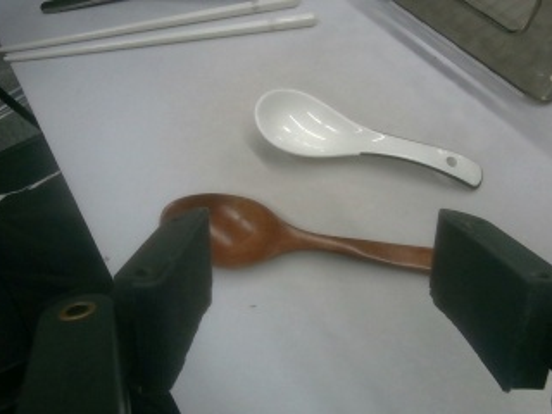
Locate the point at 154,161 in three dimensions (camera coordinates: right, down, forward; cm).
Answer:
(-7.8, -2.9, 24.3)

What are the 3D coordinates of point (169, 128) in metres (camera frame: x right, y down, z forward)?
(-0.071, -0.053, 0.253)

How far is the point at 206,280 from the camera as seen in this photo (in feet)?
0.319

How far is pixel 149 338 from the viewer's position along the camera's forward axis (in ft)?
0.224

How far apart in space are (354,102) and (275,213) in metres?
0.092

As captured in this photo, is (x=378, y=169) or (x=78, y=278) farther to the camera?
(x=78, y=278)

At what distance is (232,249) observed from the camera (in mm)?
194

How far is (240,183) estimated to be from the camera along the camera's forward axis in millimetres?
228

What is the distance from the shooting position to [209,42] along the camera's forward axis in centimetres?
28.4

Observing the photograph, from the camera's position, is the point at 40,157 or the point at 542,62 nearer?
the point at 542,62

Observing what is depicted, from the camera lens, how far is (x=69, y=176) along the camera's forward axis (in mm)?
246

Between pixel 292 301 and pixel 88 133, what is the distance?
18.1 centimetres

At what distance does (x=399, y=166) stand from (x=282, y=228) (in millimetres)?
81

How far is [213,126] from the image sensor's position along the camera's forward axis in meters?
0.249

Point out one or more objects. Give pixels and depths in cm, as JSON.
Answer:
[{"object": "brown wooden spoon", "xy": [268, 233], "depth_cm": 19.6}]

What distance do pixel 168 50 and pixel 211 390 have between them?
0.777 feet

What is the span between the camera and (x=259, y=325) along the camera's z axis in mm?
191

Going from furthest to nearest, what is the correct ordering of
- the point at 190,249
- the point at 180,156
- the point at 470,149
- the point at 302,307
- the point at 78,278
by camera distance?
the point at 78,278
the point at 180,156
the point at 470,149
the point at 302,307
the point at 190,249
